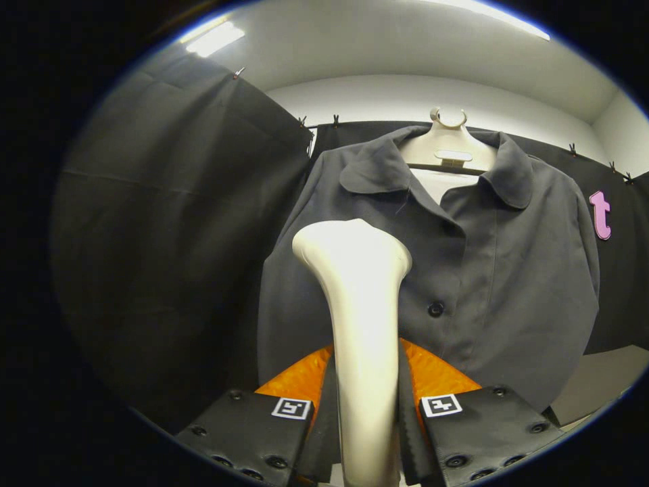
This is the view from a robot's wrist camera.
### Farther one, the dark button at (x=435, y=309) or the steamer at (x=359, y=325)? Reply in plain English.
The dark button.

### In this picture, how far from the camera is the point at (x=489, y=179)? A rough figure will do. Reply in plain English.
Maybe 7 inches.

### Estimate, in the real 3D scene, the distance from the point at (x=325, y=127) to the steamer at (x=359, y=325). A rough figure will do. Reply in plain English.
approx 61 inches

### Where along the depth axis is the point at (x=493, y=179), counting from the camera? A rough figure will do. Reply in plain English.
The point at (x=493, y=179) sits about 7 inches away.

